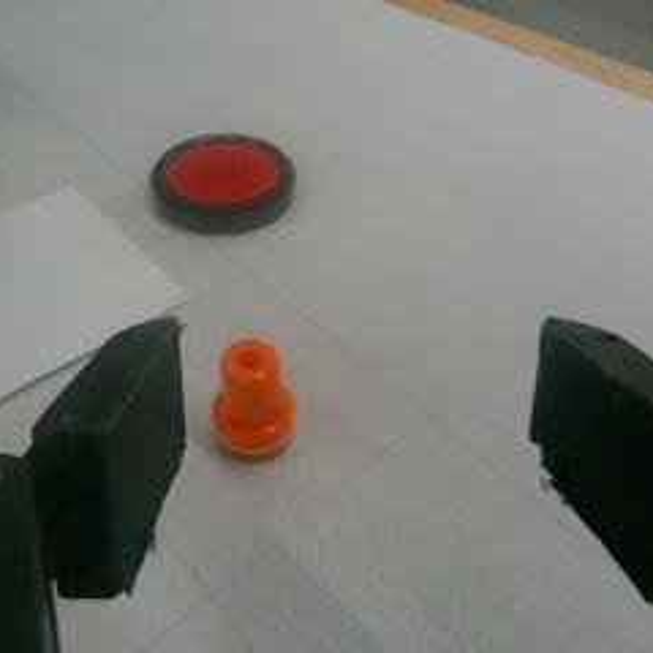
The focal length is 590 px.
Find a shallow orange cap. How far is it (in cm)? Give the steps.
Pixel: (254, 409)
Edges: (216, 401), (292, 401)
Size in the image = 292 − 216 = 76 px
True size ≈ 2.4 cm
Distance = focal length × true size ÷ size in the image = 590 × 2.4 ÷ 76 = 18.6 cm
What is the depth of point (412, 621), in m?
0.159
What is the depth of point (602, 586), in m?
0.167
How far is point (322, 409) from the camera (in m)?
0.207
